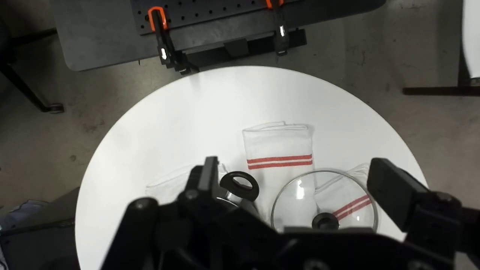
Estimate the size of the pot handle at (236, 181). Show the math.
Physical size ≈ 8.1 cm
Opposite edges: (224, 175), (259, 193)
Apparent size = √((259 - 224)² + (193 - 175)²) = 39 px
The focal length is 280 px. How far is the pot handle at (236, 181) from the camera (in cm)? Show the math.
Depth = focal length · physical size / apparent size = 280 · 8.1 / 39 = 58.2 cm
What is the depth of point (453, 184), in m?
1.37
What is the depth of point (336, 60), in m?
1.34
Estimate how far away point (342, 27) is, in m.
1.32
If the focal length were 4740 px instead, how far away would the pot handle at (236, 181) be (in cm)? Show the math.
Depth = focal length · physical size / apparent size = 4740 · 8.1 / 39 = 984.5 cm
